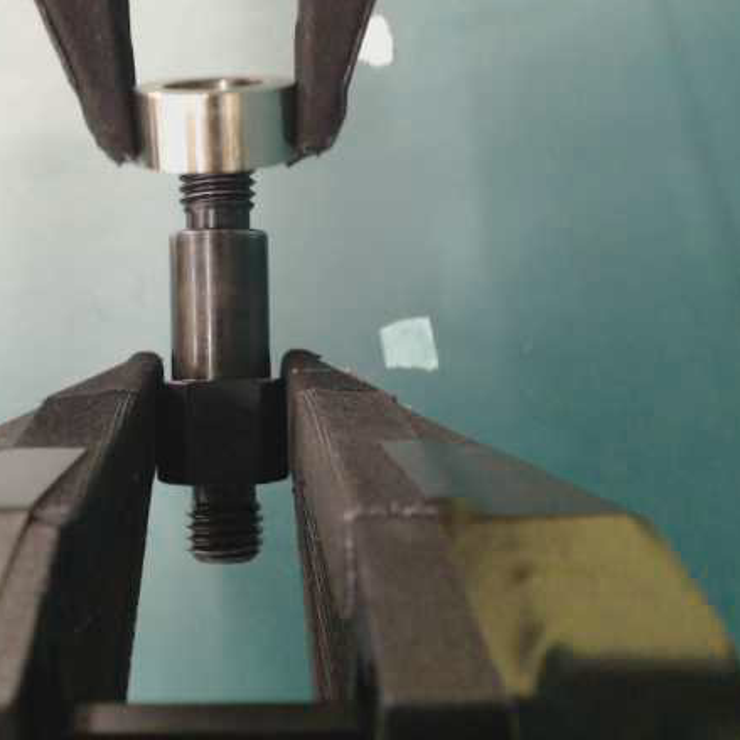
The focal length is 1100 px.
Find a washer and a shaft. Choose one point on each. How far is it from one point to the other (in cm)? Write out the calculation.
Washer: pixel (213, 123), depth: about 15.0 cm
Shaft: pixel (219, 292), depth: about 15.6 cm
Offset across the image: about 2.3 cm
Depth offset = 15.6 - 15.0 = 0.6 cm
Total distance = sqrt(offset across the image^2 + depth offset^2) = sqrt(2.3^2 + 0.6^2) = 2.4 cm
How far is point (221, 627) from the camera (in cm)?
22.6
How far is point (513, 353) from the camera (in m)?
0.246
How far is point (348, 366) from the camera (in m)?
0.250
